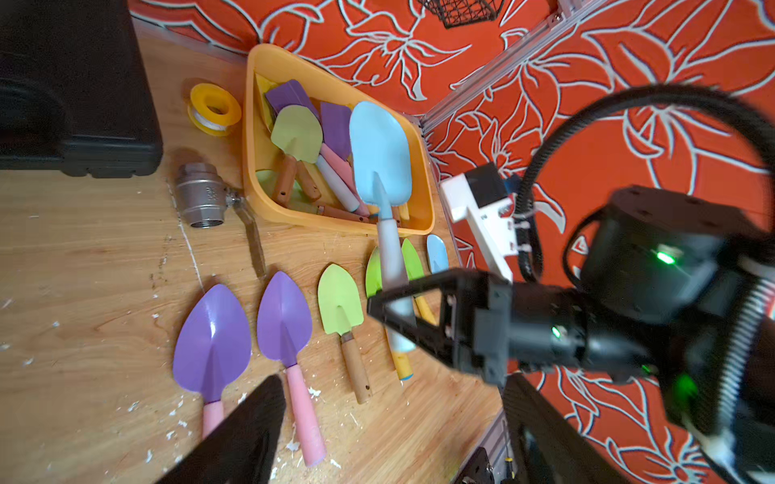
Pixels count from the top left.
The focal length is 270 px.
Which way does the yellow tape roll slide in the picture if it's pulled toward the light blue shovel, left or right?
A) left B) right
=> B
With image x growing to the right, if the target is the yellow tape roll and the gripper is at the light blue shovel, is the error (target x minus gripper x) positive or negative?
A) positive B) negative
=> B
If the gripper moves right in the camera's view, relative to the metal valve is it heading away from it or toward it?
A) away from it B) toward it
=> A
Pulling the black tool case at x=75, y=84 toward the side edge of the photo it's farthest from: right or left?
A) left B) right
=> B
